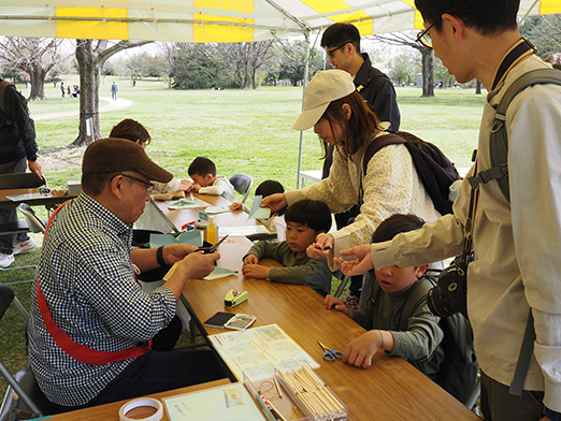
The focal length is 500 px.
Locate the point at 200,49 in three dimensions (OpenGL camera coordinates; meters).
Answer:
(-2.25, 4.53, -14.17)

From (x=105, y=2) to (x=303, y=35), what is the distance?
7.85 ft

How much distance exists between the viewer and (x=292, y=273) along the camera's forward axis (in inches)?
94.8

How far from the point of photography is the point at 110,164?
70.5 inches

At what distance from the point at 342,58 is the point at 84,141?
9.89 m

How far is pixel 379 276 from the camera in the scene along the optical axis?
6.78ft

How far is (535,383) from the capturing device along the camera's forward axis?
1.02 meters

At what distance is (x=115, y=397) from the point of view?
1.79m

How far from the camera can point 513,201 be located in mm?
945

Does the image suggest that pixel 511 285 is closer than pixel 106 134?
Yes

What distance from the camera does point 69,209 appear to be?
183cm

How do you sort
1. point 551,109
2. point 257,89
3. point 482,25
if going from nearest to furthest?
point 551,109
point 482,25
point 257,89

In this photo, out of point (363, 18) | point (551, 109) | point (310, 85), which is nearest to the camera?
point (551, 109)

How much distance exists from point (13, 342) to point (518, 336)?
384 cm

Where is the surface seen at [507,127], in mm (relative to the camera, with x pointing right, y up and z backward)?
(450, 165, -979)

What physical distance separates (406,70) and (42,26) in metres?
10.8

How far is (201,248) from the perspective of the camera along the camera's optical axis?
2.80m

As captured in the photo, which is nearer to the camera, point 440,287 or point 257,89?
point 440,287

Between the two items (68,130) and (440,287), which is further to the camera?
(68,130)

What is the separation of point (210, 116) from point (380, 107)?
1250cm

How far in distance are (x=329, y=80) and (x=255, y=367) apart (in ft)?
4.34

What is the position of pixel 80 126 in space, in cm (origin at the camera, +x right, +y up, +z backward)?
(-471, 198, -1191)

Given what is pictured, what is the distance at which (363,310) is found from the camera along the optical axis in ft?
7.61
